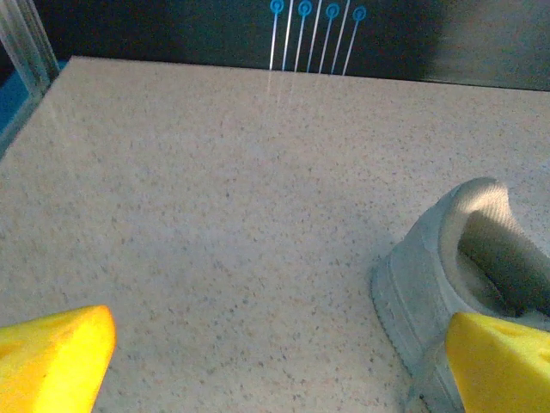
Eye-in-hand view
Sideways distance, fingertips to the white sneaker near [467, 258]? (Unit: cm)
13.6 cm right
Approach-axis distance from fingertips to the white sneaker, please. (Unit: cm)
13.2 cm
